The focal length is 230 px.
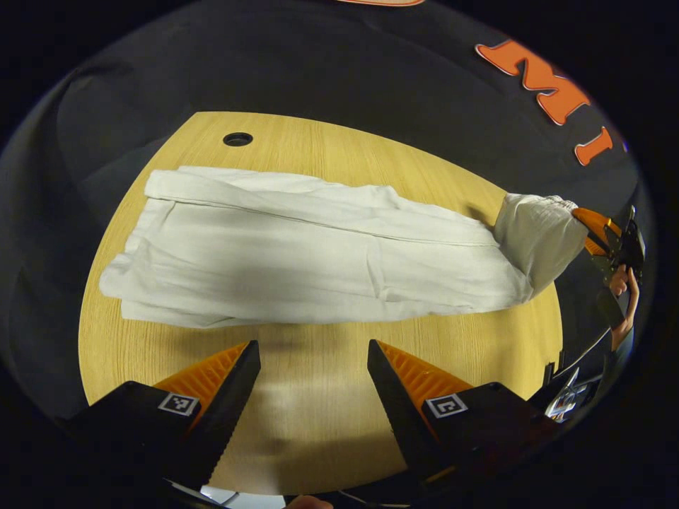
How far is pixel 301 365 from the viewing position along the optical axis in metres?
0.17

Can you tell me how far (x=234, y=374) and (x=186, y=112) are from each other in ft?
1.62

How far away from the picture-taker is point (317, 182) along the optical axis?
271 mm

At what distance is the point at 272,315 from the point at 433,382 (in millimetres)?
139

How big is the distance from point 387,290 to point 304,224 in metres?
0.12

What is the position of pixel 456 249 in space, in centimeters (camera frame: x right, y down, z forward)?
(18.2, -1.0, 31.8)

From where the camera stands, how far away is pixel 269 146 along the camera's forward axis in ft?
0.96

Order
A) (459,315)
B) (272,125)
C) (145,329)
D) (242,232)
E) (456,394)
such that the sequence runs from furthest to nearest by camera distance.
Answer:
(272,125) → (459,315) → (242,232) → (145,329) → (456,394)

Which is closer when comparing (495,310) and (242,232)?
(242,232)

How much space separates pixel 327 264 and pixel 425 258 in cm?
13.7

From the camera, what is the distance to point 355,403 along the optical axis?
0.17 meters

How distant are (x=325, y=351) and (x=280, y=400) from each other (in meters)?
0.07

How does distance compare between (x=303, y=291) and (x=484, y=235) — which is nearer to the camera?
(x=303, y=291)

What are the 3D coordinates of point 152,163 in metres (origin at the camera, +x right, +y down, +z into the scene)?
(-0.250, -0.146, 0.206)

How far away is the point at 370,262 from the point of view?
0.790 feet

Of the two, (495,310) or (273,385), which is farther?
(495,310)

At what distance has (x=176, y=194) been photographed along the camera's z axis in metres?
0.18

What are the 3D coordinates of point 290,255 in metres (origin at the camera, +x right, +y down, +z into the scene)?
(-0.047, 0.001, 0.211)

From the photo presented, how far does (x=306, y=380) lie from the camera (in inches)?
6.44

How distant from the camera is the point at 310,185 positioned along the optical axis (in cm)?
26.5

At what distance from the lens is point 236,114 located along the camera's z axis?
316 mm

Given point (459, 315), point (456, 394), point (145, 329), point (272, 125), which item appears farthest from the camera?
point (272, 125)

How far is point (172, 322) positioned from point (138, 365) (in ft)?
0.20
